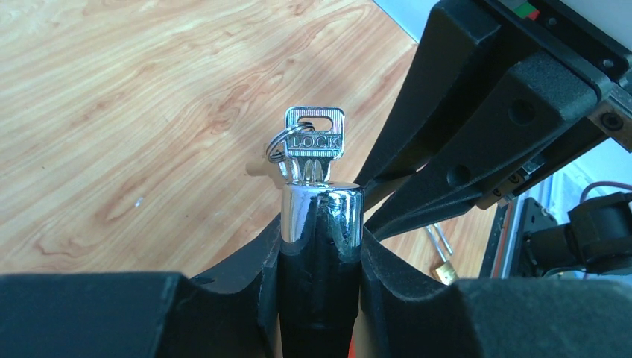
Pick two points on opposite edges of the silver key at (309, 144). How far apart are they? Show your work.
Real span ≈ 1.8 cm
Edge pixels: (285, 144), (343, 144)
Span in pixels = 343 − 285 = 58 px
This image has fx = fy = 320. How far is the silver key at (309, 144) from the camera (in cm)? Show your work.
Distance = focal length × real span ÷ span in pixels = 320 × 1.8 ÷ 58 = 9.9 cm
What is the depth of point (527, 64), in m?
0.09
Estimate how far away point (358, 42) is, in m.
0.51
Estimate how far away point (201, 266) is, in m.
0.28
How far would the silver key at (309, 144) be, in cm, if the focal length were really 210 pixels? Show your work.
Distance = focal length × real span ÷ span in pixels = 210 × 1.8 ÷ 58 = 6.5 cm
